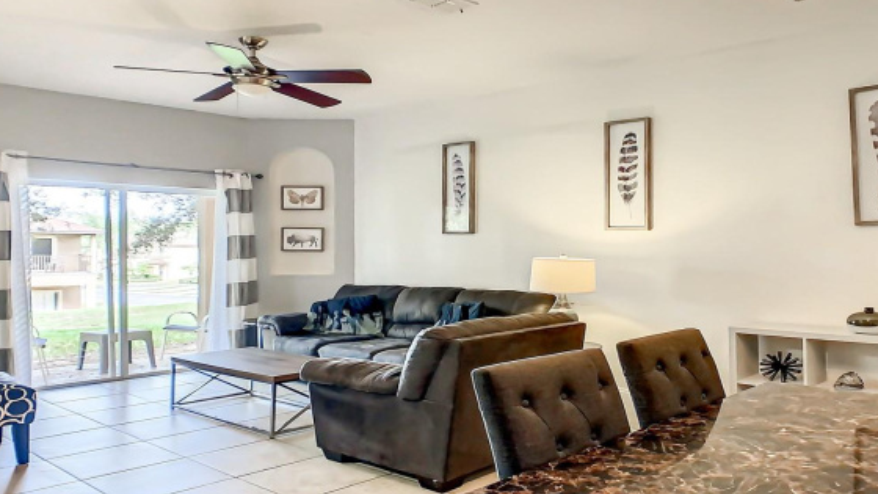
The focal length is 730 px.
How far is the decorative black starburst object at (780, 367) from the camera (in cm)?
438.7
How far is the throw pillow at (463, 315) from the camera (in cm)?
572.7
